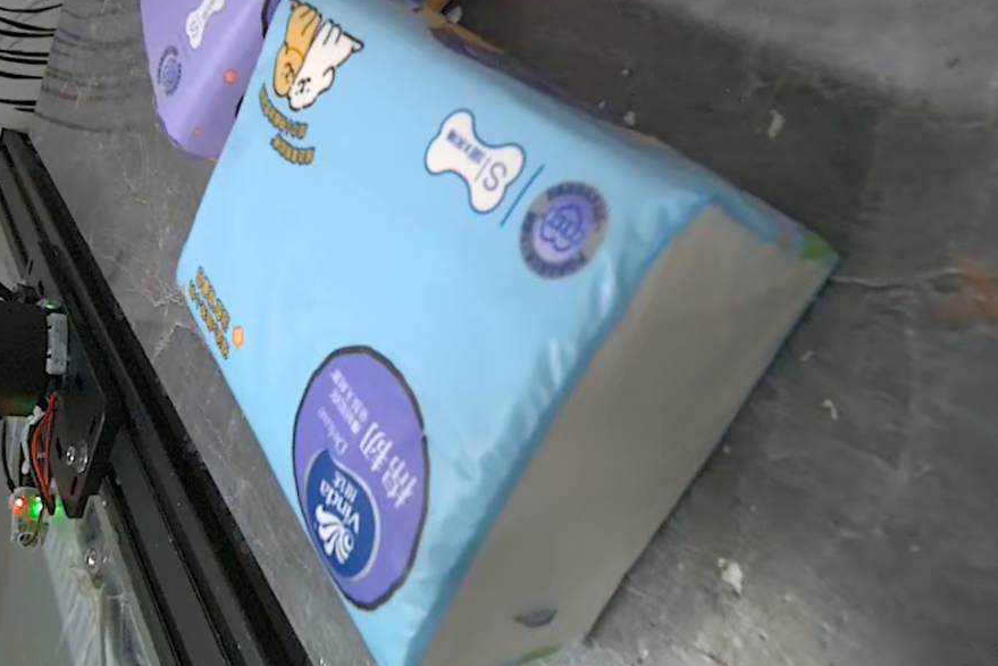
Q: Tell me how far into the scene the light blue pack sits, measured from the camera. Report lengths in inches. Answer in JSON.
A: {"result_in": 5.0}
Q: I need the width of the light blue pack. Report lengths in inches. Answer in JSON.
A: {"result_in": 3.5}
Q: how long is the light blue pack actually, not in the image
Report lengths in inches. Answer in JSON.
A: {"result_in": 5.3}
